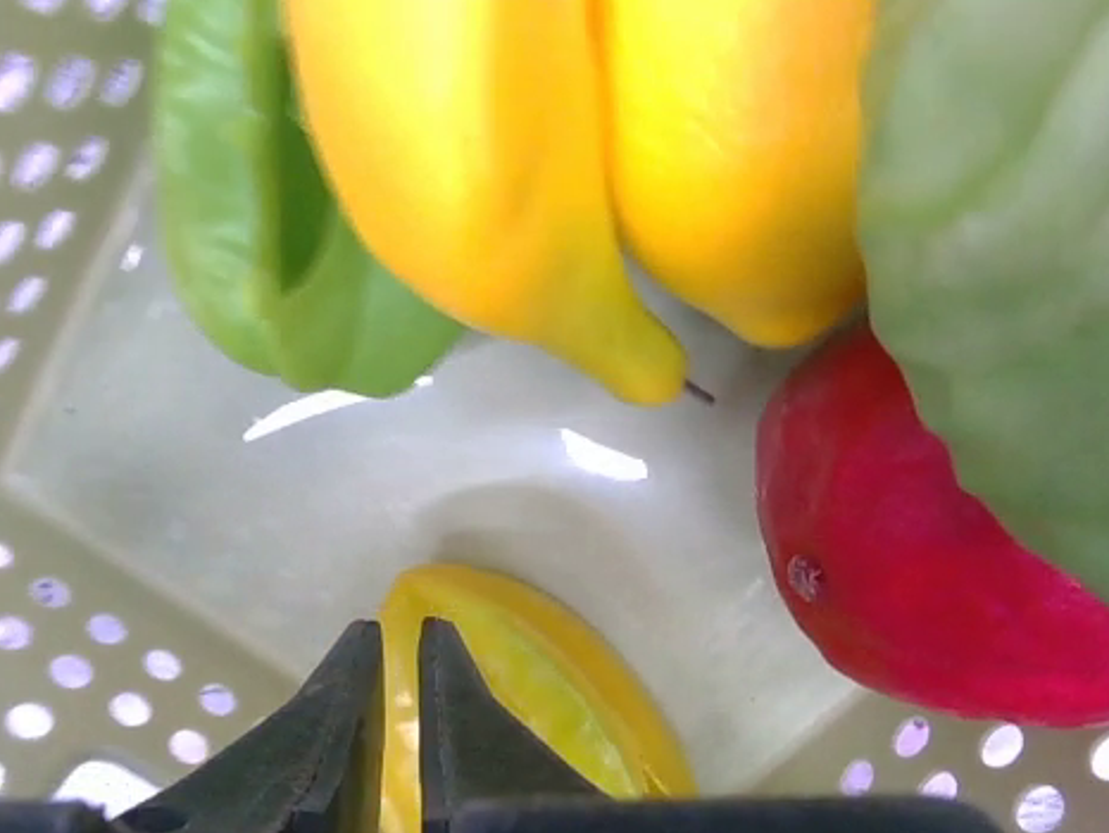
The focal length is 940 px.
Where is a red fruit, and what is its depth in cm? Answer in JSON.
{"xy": [900, 577], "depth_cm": 11.9}
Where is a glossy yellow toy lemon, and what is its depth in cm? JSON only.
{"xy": [546, 665], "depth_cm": 17.5}
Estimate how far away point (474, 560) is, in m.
0.21
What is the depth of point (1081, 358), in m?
0.07
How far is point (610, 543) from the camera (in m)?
0.20
